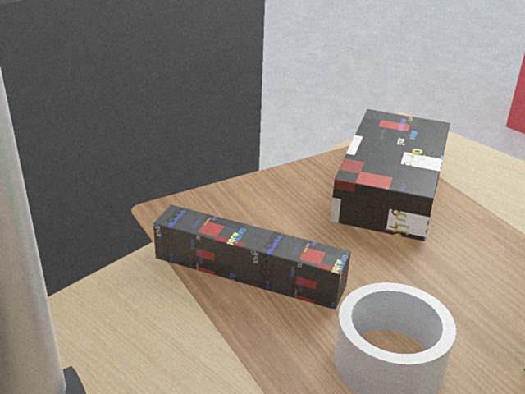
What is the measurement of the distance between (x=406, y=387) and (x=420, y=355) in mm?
30

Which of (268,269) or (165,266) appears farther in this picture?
(165,266)

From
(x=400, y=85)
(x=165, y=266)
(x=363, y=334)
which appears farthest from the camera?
(x=400, y=85)

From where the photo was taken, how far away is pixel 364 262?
0.71 metres

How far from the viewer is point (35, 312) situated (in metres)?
0.35

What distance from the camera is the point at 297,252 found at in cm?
65.0

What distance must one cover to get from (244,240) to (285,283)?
0.06 metres

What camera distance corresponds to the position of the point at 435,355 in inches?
21.34

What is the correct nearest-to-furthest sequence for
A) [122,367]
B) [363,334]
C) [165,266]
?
[122,367] → [363,334] → [165,266]

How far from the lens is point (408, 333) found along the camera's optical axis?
62.4 centimetres

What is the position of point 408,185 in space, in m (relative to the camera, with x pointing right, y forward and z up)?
(0.156, 0.734, 0.012)

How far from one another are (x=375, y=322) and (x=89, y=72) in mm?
544

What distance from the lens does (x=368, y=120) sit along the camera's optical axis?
2.820ft

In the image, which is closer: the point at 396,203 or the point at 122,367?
the point at 122,367

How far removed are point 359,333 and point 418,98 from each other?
2538mm

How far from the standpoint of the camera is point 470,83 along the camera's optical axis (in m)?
3.18

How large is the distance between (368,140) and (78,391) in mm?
511

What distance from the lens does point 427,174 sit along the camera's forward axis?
2.476 ft

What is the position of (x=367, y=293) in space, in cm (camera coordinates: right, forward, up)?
(9.2, 60.0, -8.4)

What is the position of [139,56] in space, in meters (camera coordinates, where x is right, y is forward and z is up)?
(-0.177, 0.993, 0.203)

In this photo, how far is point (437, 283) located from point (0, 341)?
46.0cm

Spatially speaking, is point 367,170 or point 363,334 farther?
point 367,170

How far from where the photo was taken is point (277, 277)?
0.66m
